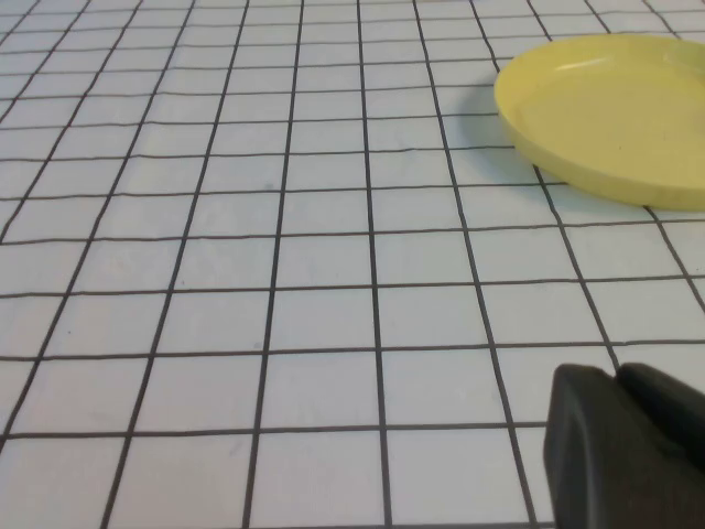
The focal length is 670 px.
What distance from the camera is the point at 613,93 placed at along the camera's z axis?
0.443 meters

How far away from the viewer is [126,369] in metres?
0.284

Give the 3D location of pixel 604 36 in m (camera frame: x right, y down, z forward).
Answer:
(0.176, -0.167, 0.464)

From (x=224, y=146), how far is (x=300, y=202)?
0.257 ft

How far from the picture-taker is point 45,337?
299 mm

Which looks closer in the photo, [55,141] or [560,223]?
[560,223]

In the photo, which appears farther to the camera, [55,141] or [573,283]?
[55,141]

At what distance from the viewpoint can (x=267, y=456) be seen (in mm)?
252

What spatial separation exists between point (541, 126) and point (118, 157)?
0.260 m

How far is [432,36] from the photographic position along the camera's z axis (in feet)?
1.723

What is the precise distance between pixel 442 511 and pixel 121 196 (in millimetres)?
250

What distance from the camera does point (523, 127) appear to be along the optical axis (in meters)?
0.415

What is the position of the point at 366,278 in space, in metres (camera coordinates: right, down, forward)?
(0.008, -0.001, 0.323)

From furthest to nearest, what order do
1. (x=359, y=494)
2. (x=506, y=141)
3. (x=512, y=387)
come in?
(x=506, y=141), (x=512, y=387), (x=359, y=494)

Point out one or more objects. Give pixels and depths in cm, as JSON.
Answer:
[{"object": "yellow plate", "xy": [617, 122], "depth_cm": 41.8}]

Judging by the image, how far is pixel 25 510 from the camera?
23.8cm

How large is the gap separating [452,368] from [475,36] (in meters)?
0.336

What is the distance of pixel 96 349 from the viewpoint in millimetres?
293
